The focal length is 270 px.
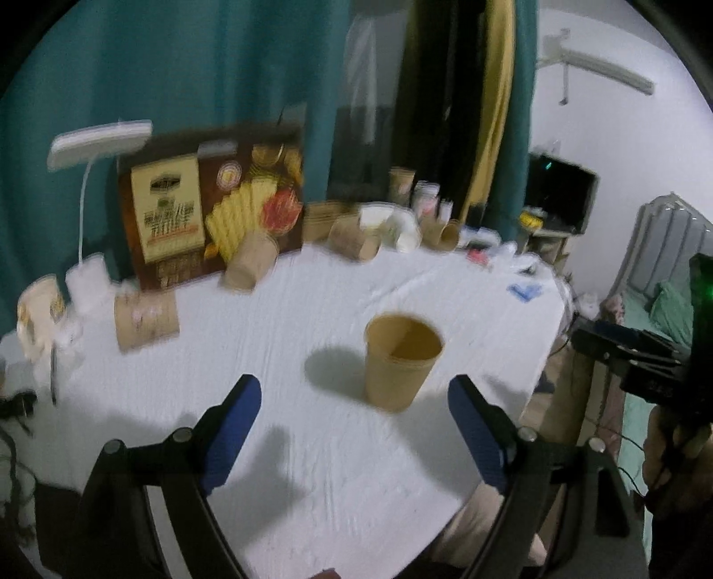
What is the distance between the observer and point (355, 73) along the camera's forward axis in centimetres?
111.4

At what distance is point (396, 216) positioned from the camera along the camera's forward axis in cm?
60.9

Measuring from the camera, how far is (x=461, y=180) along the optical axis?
1.073 metres

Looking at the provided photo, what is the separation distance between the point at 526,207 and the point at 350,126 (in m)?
1.210

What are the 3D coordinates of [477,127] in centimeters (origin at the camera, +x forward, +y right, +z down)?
(91.1, 53.5, -76.2)

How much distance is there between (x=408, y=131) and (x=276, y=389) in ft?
4.386

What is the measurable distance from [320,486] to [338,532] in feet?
0.147

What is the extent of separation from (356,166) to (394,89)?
500mm

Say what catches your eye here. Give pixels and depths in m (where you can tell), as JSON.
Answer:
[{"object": "white tablecloth", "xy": [290, 321], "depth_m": 0.368}, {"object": "tan paper cup", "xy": [401, 361]}]

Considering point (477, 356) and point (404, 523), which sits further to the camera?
point (477, 356)

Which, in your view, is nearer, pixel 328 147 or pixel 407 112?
pixel 328 147

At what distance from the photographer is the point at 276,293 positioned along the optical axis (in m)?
0.420

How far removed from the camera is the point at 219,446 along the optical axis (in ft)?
0.229

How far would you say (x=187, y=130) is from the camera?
0.297 m

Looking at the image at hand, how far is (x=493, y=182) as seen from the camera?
1021 mm

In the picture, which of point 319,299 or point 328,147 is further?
point 328,147

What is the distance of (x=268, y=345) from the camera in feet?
1.064

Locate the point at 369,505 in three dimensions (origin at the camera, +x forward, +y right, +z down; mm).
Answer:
(177, 13, 163)
